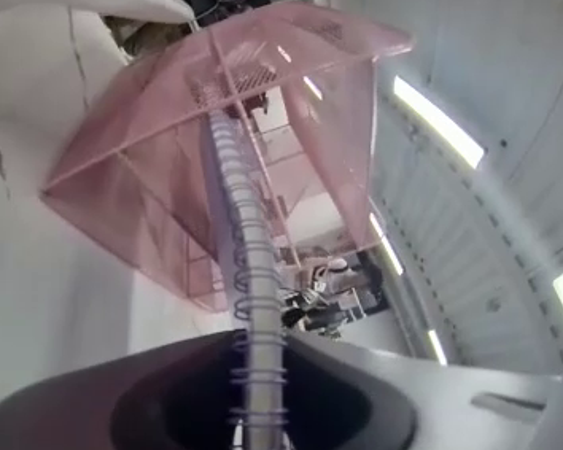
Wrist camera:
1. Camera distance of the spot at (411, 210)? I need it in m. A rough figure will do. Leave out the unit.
3.66
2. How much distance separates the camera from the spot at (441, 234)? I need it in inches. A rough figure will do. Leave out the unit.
120
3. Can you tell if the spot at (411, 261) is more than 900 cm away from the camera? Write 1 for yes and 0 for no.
0
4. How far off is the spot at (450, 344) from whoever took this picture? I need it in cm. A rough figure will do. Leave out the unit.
326
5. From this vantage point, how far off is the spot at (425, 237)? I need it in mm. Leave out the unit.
3507
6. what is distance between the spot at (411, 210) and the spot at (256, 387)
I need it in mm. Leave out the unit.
4149
